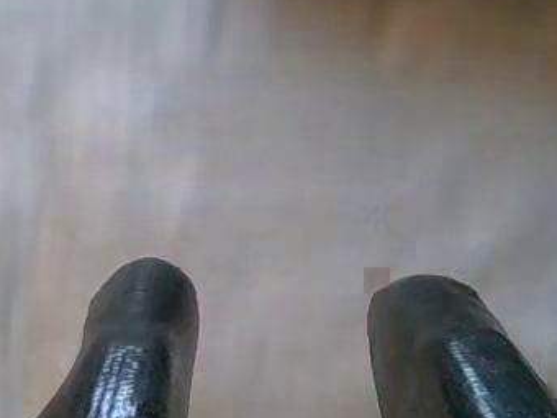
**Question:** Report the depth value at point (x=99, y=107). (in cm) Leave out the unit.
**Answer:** 48.7

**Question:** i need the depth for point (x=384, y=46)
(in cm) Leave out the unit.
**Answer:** 55.2

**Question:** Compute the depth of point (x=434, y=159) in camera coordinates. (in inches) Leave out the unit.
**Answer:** 18.9

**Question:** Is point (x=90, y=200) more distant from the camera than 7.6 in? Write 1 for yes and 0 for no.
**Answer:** 1

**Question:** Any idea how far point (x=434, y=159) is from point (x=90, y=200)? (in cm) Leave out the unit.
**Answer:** 24.3

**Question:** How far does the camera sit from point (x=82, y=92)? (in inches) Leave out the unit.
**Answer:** 19.5

